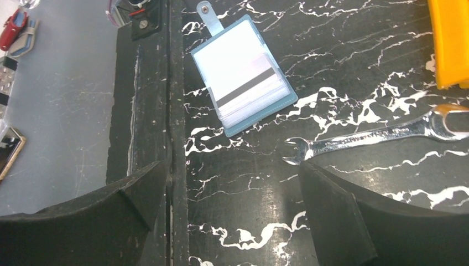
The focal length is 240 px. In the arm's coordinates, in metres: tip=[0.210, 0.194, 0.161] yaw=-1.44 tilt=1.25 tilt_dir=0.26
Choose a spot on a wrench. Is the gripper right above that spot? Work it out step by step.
Wrench: at (427, 126)
Where the gripper would land: (279, 192)
Offset right in the picture: about 0.156 m
Offset up in the picture: about 0.055 m
Picture right, in the arm's axes = (cos(yaw), sin(yaw)) = (cos(-1.44), sin(-1.44)) = (0.130, -0.991)
Picture up, in the arm's axes = (-sin(yaw), cos(yaw)) = (0.991, 0.130)
Move = offset right * picture right + offset up * picture up = 0.156 * (0.130, -0.991) + 0.055 * (0.991, 0.130) = (0.075, -0.147) m
Target = tip + move = (0.210, 0.194) + (0.075, -0.147) = (0.285, 0.047) m
Length of the move = sqrt(0.075^2 + (-0.147)^2) = 0.165 m
Lined up (within 0.02 m)? 0.165 >= 0.02, so no
